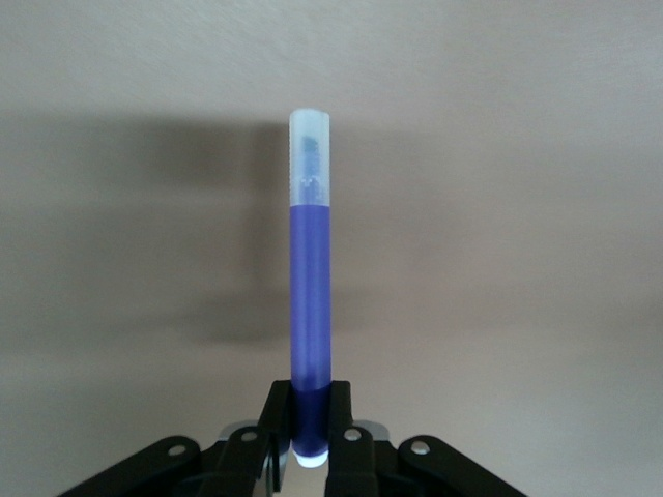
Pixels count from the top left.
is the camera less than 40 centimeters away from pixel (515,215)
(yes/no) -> Yes.
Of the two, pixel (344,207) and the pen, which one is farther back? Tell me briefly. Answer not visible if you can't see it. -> Pixel (344,207), by depth.
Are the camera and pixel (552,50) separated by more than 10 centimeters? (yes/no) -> Yes.
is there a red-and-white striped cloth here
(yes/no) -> No.
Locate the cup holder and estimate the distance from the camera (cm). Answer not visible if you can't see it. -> not visible
